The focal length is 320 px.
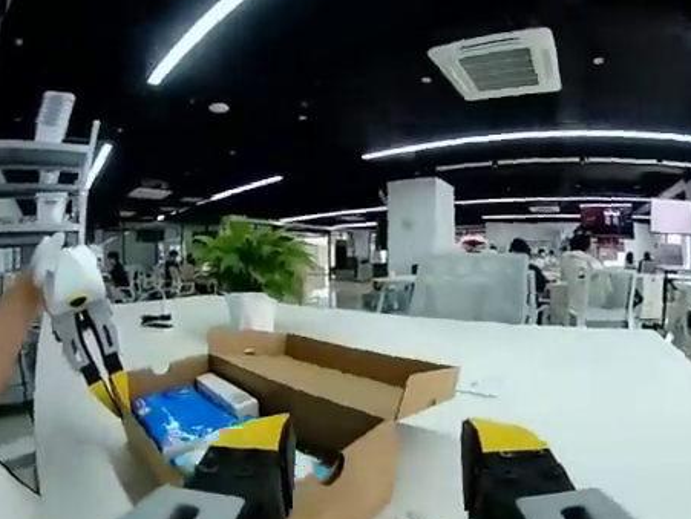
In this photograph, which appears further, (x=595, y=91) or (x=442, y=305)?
(x=595, y=91)

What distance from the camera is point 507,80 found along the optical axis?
2.133 metres

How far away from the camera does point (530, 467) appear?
6.3 cm

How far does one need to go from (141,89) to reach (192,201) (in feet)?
11.215

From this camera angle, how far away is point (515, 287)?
1027 millimetres

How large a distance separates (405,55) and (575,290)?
2370 mm

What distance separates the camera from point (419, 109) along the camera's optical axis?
318.6cm

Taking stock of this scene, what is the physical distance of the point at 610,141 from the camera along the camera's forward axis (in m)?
3.098

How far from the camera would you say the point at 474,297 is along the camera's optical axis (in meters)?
1.115

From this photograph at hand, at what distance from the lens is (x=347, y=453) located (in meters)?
0.183

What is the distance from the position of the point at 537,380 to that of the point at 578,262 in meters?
2.204

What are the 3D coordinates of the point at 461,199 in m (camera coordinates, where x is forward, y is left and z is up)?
(5.578, -2.118, 1.115)

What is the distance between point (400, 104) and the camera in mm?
3123

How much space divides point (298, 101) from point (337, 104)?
0.429 meters

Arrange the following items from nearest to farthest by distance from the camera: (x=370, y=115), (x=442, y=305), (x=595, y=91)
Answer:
1. (x=442, y=305)
2. (x=595, y=91)
3. (x=370, y=115)

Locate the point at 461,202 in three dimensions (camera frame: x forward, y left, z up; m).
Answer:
(5.591, -2.121, 1.060)

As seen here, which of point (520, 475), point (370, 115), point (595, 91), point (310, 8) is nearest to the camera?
point (520, 475)

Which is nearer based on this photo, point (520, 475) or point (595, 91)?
point (520, 475)

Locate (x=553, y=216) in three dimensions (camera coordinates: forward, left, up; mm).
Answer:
(4735, -3598, 795)

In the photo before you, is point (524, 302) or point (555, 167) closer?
point (524, 302)

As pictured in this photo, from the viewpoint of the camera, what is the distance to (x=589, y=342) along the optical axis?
0.651m

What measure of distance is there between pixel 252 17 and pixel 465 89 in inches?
73.75

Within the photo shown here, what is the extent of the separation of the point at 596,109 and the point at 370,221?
4.167m
